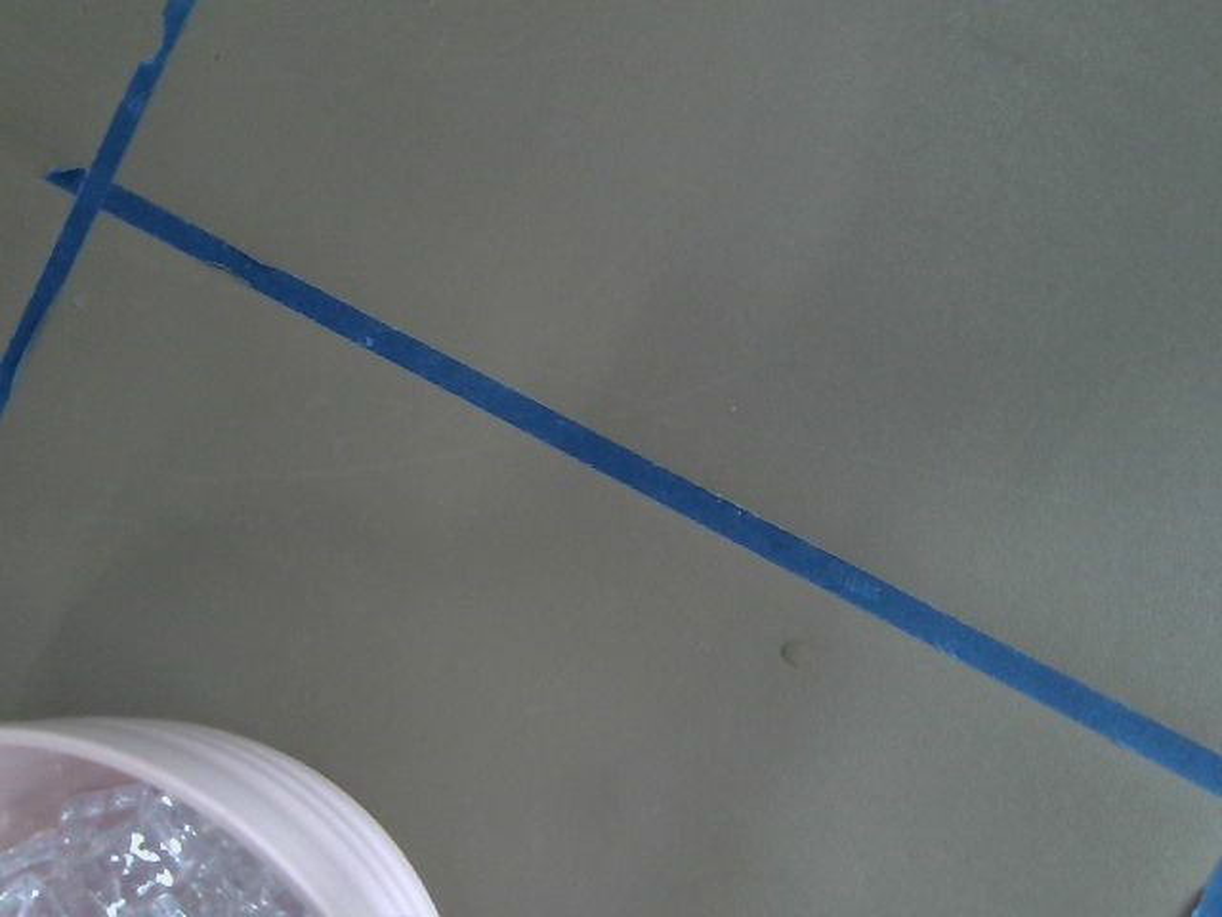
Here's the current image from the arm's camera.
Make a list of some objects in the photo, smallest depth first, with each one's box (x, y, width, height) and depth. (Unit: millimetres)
- pink plastic bucket: [0, 718, 437, 199]; 193 mm
- blue tape strip: [103, 185, 1119, 610]; 242 mm

